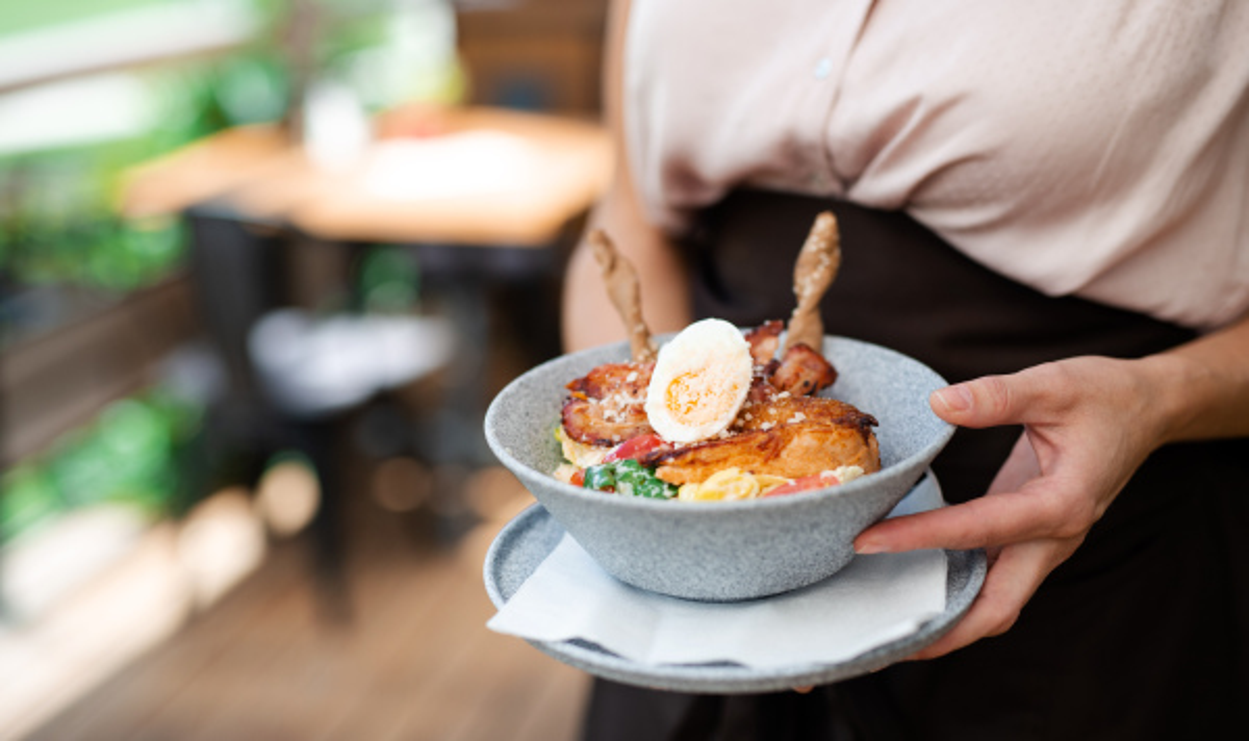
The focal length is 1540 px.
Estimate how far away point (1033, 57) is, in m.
0.740
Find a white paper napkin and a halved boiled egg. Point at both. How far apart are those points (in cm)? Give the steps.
White paper napkin: at (742, 623), depth ≈ 65.5 cm
Halved boiled egg: at (698, 381), depth ≈ 71.4 cm
Offset in the image plane ≈ 10.4 cm
Depth offset = 71.4 − 65.5 = 5.9 cm
Distance = √(offset in the image plane² + depth offset²) = √(10.4² + 5.9²) = 12.0 cm
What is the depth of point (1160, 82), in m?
0.732
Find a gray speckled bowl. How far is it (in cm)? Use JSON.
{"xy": [727, 525], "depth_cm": 62.7}
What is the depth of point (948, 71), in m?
0.753
